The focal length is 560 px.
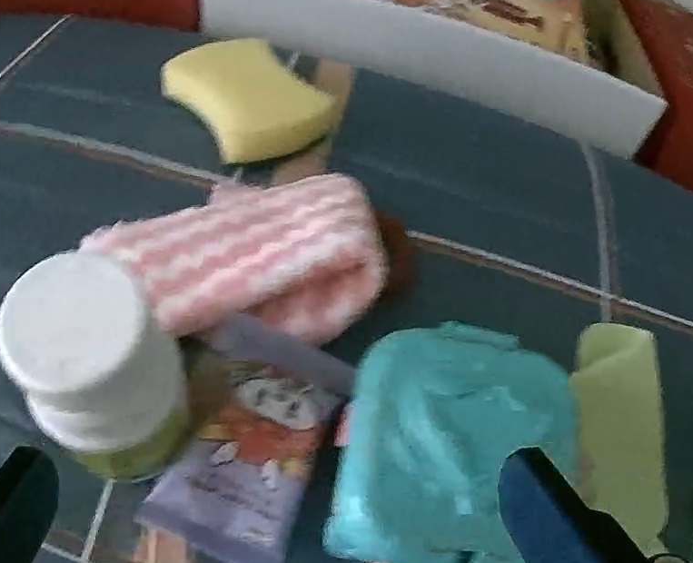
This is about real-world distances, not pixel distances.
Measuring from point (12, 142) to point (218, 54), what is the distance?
5.76 inches

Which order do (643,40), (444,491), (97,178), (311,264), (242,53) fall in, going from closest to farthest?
(444,491), (311,264), (97,178), (242,53), (643,40)

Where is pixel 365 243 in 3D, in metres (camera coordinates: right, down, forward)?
(0.009, -0.017, 0.248)

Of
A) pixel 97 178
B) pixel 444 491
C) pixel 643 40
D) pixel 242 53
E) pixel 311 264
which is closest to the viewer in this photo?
pixel 444 491

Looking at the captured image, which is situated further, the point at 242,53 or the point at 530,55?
the point at 530,55

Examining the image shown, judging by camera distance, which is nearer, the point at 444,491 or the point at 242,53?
the point at 444,491

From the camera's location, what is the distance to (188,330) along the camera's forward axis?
241mm

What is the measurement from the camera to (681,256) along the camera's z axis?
14.52 inches

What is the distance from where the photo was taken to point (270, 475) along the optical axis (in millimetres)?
214

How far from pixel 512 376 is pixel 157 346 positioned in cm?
12.0

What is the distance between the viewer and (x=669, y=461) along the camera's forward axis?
0.896ft

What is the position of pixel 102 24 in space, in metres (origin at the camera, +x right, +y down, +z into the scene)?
(-0.194, -0.214, 0.393)

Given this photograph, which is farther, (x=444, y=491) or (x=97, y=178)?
(x=97, y=178)

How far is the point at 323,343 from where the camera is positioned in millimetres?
274

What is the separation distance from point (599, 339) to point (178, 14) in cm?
41.7

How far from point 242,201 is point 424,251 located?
0.349 ft

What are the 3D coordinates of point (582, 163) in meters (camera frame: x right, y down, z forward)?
(0.184, -0.090, 0.400)

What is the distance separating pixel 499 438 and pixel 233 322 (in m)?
0.122

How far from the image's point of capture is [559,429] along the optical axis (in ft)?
0.587

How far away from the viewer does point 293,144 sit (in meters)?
0.324

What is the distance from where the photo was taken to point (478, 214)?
0.343 meters

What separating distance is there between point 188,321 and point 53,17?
34.0cm

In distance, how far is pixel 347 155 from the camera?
0.349 meters
